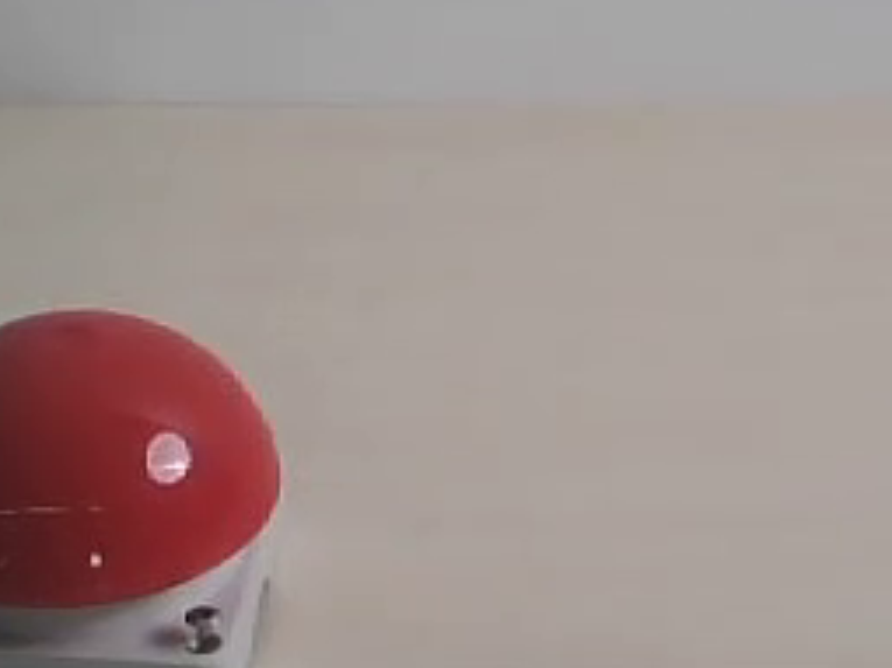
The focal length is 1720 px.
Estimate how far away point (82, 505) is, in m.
0.35
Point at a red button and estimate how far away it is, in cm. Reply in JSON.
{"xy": [78, 459], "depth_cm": 35.5}
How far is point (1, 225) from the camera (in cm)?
61.3
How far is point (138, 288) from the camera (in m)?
0.57
